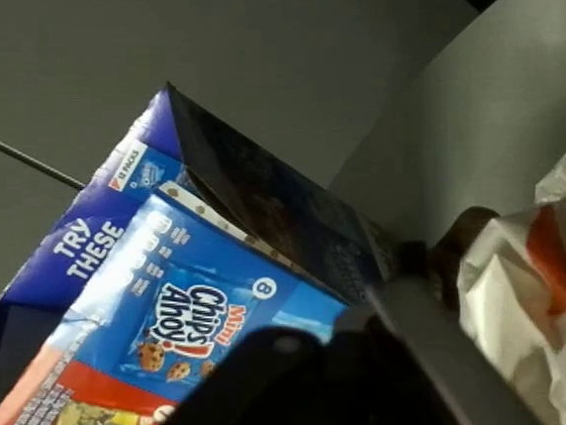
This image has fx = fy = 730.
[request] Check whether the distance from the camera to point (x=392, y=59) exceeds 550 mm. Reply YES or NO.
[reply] YES
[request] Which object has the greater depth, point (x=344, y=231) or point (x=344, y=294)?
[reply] point (x=344, y=231)
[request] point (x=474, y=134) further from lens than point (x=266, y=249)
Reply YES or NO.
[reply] YES
